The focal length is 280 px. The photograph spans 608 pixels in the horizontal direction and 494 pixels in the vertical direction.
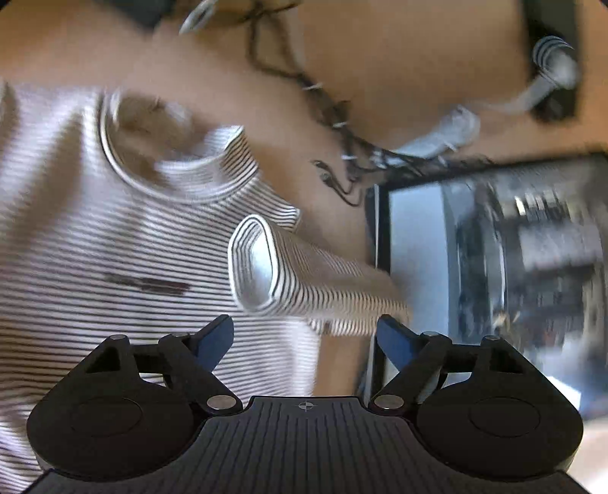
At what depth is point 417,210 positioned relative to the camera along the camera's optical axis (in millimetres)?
385

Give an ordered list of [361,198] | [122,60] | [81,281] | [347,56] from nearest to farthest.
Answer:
[81,281] < [122,60] < [347,56] < [361,198]

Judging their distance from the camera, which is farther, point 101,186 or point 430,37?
point 430,37

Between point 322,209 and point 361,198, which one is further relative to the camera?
point 361,198

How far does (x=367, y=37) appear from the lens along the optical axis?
264 mm

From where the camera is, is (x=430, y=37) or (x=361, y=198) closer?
(x=430, y=37)

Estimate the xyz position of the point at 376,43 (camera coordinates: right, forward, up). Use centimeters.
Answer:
(8.6, 27.0, 25.6)

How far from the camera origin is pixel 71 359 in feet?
0.328

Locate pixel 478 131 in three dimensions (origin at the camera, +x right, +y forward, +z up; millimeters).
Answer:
(277, 368, 199)

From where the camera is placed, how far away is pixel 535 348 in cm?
23.3

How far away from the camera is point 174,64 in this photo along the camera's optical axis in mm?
179

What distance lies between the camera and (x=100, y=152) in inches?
4.36

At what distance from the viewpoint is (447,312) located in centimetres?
31.2

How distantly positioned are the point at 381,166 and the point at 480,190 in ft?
0.547

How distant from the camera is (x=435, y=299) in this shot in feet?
1.074

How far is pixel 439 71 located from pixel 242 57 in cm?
24.9

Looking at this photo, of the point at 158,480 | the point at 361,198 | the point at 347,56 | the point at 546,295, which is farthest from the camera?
the point at 361,198

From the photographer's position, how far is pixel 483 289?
298 mm

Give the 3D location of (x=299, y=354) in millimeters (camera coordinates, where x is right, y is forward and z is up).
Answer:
(-5, 243, -87)

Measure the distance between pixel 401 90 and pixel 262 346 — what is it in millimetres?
365

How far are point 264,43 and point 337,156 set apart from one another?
18.2 cm

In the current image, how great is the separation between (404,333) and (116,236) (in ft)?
0.472

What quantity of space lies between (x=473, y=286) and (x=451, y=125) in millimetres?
234
